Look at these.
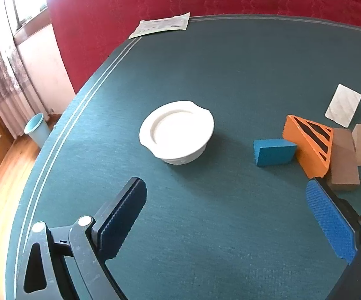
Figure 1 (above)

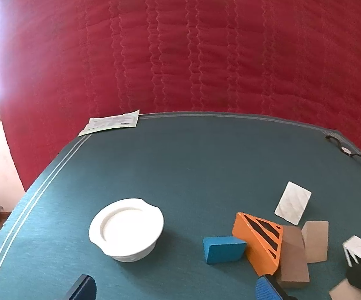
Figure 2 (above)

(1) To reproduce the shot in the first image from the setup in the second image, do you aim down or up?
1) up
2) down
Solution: 2) down
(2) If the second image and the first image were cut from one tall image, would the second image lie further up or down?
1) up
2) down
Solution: 1) up
